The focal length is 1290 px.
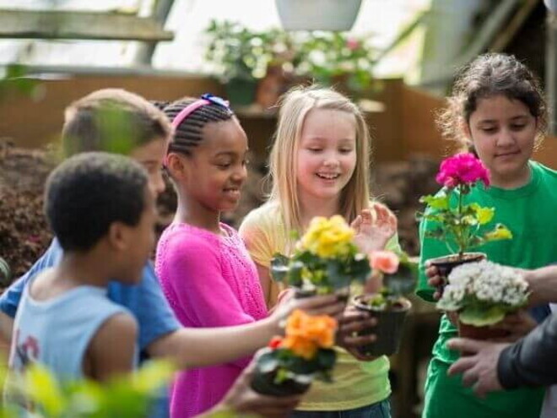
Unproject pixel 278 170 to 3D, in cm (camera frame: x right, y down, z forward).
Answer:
(0, -11, 364)

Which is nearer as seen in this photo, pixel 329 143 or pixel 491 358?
pixel 491 358

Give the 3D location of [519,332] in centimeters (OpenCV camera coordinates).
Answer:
(55, 28, 294)

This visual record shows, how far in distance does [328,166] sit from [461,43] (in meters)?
5.42

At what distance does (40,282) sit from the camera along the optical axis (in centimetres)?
249

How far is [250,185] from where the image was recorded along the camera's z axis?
6.61 m

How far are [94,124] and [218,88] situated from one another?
16.6ft

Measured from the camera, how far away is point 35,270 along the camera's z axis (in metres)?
2.90

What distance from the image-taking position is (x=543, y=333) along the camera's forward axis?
2.77m

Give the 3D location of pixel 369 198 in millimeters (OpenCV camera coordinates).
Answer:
(258, -29, 3682)

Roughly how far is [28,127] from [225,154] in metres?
3.77

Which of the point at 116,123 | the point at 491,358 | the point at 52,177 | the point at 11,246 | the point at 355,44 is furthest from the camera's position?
the point at 355,44

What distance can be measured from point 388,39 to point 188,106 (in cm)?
550

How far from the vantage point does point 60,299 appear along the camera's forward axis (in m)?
2.36

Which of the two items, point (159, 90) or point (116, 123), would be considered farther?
point (159, 90)

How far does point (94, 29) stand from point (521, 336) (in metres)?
1.97

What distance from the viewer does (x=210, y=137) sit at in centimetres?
313

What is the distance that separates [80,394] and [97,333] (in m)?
0.65

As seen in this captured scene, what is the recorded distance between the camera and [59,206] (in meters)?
2.38

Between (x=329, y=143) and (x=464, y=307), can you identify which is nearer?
(x=464, y=307)

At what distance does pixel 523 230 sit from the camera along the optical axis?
3.47m

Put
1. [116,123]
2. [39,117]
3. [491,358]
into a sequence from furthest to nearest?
[39,117]
[491,358]
[116,123]

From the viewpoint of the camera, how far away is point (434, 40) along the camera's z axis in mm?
8648
